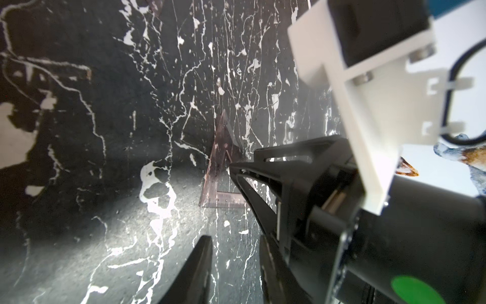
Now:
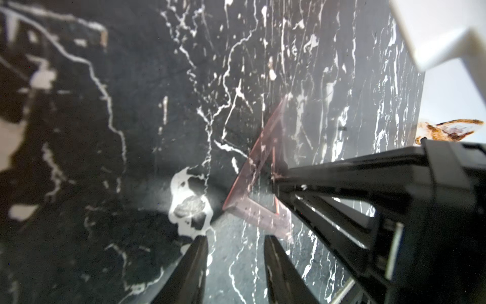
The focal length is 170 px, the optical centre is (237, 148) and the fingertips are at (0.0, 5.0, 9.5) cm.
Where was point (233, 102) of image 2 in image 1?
[188, 113]
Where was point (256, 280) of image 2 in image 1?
[218, 253]
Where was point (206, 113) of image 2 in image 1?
[166, 121]
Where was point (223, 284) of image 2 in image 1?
[188, 253]
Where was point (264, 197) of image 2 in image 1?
[220, 185]
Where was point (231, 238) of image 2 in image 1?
[193, 216]
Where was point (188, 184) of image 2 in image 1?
[154, 173]
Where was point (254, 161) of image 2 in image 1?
[209, 156]
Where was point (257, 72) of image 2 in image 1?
[207, 90]
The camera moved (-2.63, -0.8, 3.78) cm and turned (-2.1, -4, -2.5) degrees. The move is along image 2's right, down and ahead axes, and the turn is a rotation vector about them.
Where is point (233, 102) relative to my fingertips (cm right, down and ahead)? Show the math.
Match in image 1: (188, 113)
Lens distortion: small
Without the rotation = (188, 113) rotated by (2.1, 4, 2.5) degrees = (202, 105)
Disparity in x = 202 - 233 = -31 px
Pixels from centre = 202 - 237 = -35 px
Depth = (focal length × move right - pixels from centre × move ahead) / disparity = (170 × (-2.63) - (-35) × 3.78) / (-31) = (-447.1 - (-132.3)) / (-31) = -314.8 / (-31) = 10.2 cm
Right of the camera ≈ -0.3 cm
Down from the camera ≈ -2.6 cm
From the fingertips = (right, down, depth) - fingertips = (-0.3, -2.6, 10.2) - (0.0, 5.0, 9.5) = (-0.3, -7.6, 0.7) cm
Would closing now pinch that exact spot? no
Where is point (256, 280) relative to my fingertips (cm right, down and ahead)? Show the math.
Match in image 1: (218, 253)
Lens distortion: small
Without the rotation = (218, 253) rotated by (2.1, 4, 2.5) degrees = (226, 243)
Disparity in y = 243 - 280 = -37 px
Pixels from centre = 243 - 148 = 95 px
Depth = (focal length × move down - pixels from centre × move ahead) / disparity = (170 × (-0.8) - 95 × 3.78) / (-37) = (-136 - 359.1) / (-37) = -495.1 / (-37) = 13.4 cm
Right of the camera ≈ 1.5 cm
Down from the camera ≈ 9.8 cm
From the fingertips = (right, down, depth) - fingertips = (1.5, 9.8, 13.4) - (0.0, 5.0, 9.5) = (1.5, 4.8, 3.9) cm
Would closing now pinch that exact spot? no
